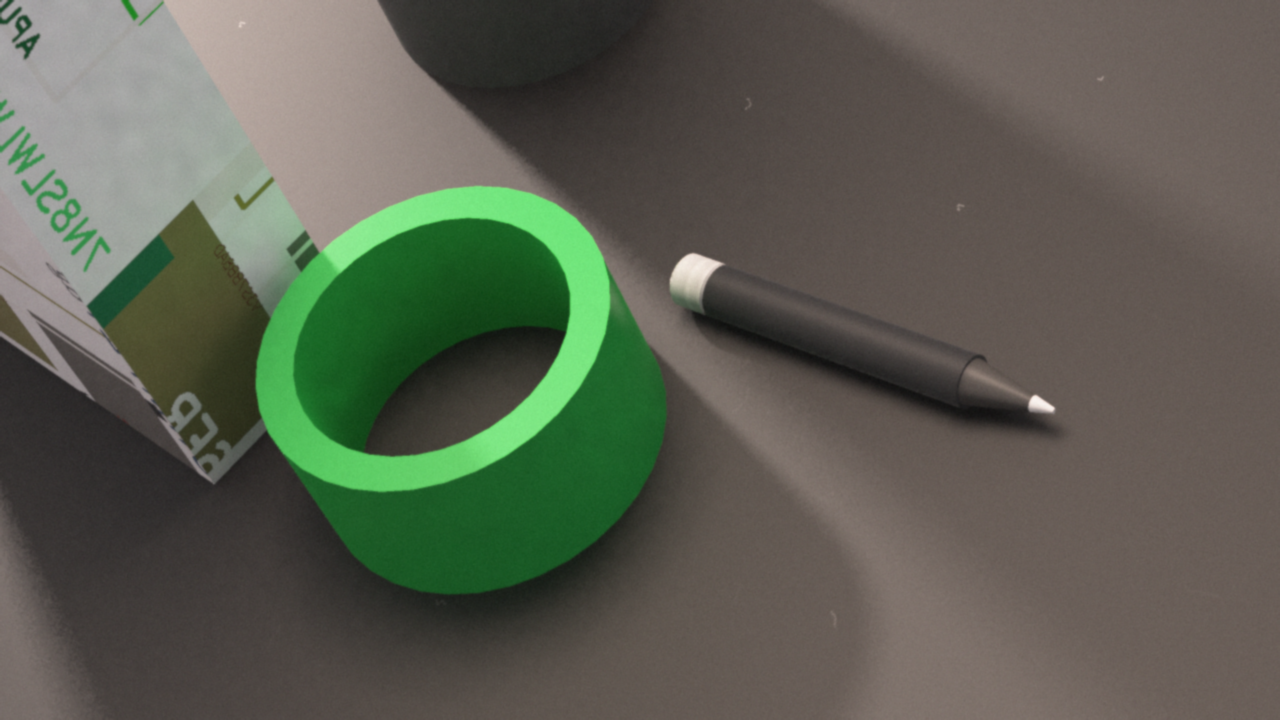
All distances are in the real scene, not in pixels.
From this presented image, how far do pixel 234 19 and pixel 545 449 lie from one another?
253 millimetres

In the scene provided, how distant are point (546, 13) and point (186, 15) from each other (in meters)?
0.142

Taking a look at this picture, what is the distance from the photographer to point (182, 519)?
36.05 inches

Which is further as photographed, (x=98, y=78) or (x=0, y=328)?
(x=0, y=328)

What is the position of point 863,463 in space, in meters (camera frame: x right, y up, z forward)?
(0.057, -0.026, 0.855)

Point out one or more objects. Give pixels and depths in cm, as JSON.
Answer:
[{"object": "marker", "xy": [847, 337], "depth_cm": 86.3}]

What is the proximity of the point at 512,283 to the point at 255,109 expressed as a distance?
0.140 m

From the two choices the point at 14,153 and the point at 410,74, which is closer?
the point at 14,153

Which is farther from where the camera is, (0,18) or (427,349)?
(427,349)

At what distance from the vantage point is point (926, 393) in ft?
2.801

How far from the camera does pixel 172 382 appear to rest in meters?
0.891

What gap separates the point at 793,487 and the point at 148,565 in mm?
181

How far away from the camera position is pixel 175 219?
86.7 cm

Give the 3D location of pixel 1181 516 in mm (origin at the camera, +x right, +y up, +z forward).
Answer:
(131, -38, 815)

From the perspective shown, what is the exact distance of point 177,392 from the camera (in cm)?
89.4

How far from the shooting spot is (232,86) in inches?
39.87

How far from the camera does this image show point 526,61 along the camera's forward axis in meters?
0.967

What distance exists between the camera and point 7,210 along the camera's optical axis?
83.6 centimetres
